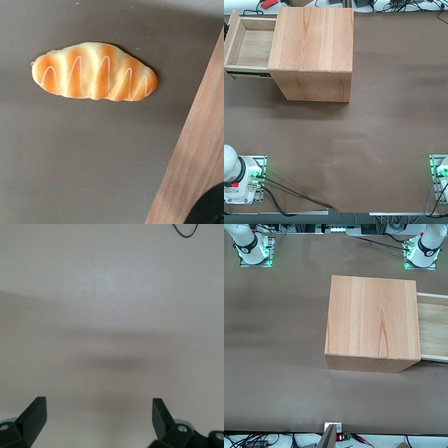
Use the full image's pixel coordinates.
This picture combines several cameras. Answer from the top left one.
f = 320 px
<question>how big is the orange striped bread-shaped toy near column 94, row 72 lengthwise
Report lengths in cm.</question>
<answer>13.5</answer>
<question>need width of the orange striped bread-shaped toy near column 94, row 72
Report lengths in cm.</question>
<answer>6.0</answer>
